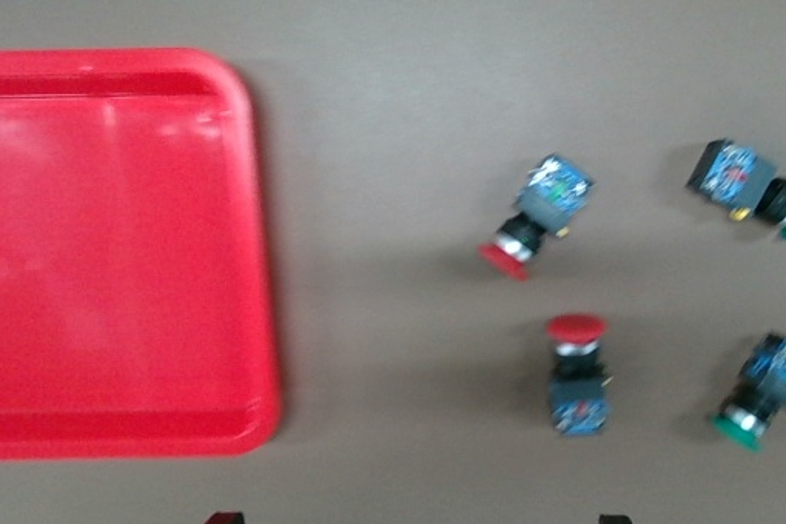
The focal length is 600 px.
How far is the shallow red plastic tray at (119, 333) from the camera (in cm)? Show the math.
Physical size ≈ 26.4 cm
Edge pixels: (113, 49), (121, 454)
Apparent size = √((121 - 113)² + (454 - 49)²) = 405 px
Distance from the camera = focal length · physical size / apparent size = 600 · 26.4 / 405 = 39.1 cm
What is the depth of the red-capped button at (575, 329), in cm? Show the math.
Physical size ≈ 4.0 cm
Edge pixels: (546, 329), (606, 329)
Apparent size = 606 - 546 = 60 px
Distance from the camera = focal length · physical size / apparent size = 600 · 4.0 / 60 = 40.0 cm
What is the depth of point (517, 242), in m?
0.379
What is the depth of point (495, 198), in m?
0.402
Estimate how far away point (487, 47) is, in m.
0.380
